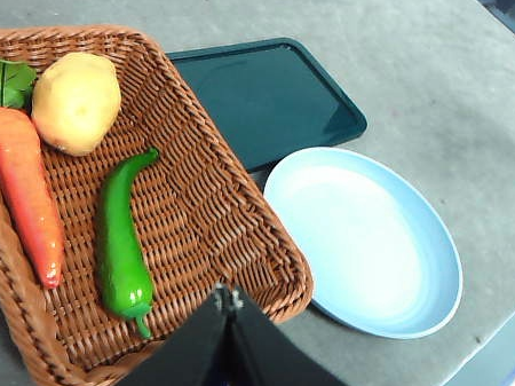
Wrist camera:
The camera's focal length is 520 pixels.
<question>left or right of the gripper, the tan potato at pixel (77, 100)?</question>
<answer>Left.</answer>
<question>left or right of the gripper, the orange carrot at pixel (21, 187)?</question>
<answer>Left.</answer>
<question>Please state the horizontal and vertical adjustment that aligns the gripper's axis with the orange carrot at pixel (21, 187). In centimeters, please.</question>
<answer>Left 13.8 cm, down 4.3 cm.</answer>
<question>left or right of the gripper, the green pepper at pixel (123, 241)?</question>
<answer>Left.</answer>
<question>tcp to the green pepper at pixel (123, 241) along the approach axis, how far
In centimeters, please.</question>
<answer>20.5 cm.</answer>
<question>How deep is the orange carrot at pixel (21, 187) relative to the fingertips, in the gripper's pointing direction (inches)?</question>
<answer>8.4 in.</answer>
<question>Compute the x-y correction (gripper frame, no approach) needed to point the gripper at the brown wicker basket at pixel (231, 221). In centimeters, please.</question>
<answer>Right 0.3 cm, down 8.5 cm.</answer>
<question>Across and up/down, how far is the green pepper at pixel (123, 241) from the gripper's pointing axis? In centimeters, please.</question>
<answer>Left 7.1 cm, down 7.9 cm.</answer>
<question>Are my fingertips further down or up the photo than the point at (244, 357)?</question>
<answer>Up.</answer>
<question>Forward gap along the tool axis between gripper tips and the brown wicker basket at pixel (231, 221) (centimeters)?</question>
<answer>25.5 cm.</answer>
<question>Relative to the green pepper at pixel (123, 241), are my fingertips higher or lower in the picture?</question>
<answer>Lower.</answer>
